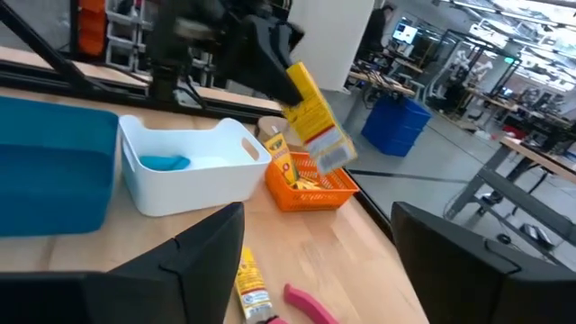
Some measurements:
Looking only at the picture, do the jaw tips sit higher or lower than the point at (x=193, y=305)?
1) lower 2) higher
2
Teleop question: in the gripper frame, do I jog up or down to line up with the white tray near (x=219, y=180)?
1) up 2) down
2
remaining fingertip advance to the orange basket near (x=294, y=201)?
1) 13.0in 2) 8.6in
1
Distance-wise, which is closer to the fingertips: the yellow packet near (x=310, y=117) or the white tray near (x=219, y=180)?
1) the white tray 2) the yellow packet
2
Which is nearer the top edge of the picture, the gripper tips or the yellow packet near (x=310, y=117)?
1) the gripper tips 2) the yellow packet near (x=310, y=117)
2
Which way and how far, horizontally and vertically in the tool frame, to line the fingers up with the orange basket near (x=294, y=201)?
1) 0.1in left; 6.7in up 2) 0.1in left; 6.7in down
2
